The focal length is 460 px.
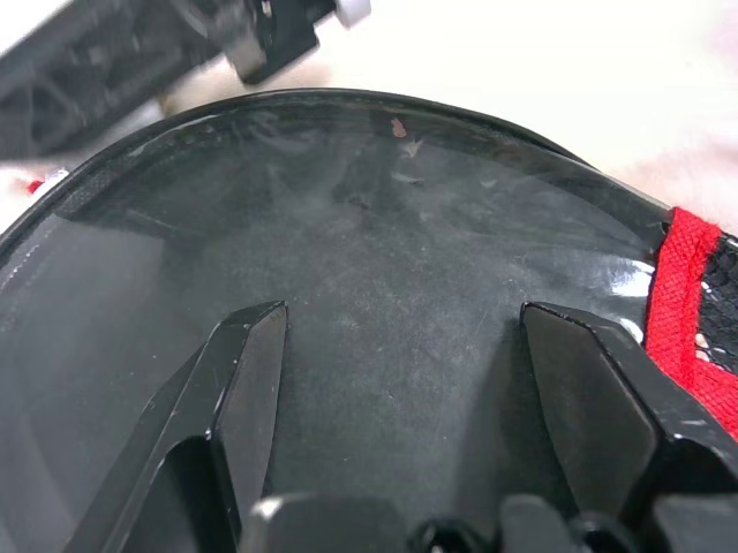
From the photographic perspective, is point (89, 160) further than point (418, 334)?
Yes

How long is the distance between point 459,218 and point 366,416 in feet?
0.199

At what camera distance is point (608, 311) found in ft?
0.337

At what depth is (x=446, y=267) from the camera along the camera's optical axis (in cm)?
11.7

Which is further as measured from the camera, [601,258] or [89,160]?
[89,160]

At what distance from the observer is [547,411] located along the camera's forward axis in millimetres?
89

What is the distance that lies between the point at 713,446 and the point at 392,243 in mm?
81

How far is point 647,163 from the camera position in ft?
0.456

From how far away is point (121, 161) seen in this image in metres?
0.151

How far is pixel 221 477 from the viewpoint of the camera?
0.205ft

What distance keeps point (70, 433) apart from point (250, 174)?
0.085 metres

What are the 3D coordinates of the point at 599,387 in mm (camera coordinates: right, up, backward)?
(36, -17, -70)

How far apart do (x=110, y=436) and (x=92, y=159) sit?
0.332ft

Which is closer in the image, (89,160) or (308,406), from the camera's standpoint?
(308,406)

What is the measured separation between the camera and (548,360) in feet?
0.294

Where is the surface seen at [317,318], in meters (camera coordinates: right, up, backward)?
(-0.012, -0.009, -0.110)

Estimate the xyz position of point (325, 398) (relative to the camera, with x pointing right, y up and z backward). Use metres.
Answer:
(-0.009, -0.026, -0.100)

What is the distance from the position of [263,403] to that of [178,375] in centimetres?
1.9

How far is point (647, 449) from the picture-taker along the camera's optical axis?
0.199 feet

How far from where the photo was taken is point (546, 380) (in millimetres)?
90

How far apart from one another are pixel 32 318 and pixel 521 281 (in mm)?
128
